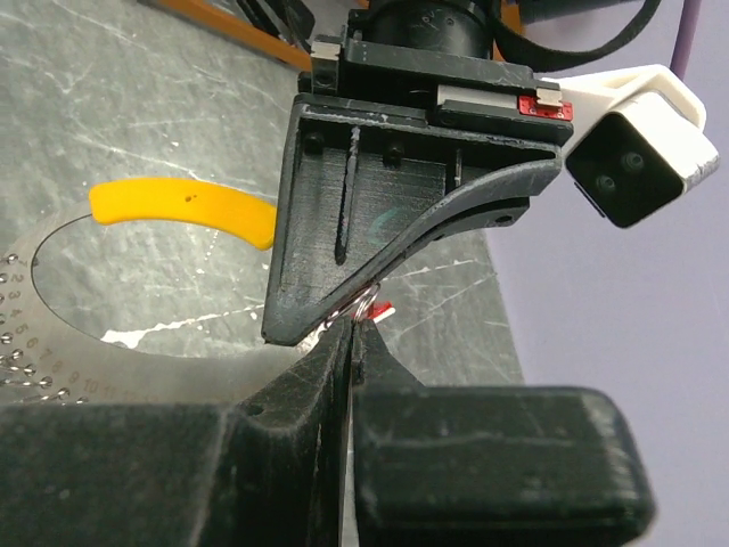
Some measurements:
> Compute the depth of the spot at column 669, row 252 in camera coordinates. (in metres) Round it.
0.59
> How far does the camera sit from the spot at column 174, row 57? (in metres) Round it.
0.50
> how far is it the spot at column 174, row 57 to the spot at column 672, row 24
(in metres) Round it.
0.60
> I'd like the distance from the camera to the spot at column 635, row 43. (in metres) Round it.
0.58
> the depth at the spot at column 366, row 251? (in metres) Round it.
0.16
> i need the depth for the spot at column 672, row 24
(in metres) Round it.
0.55
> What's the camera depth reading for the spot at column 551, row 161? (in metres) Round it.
0.16
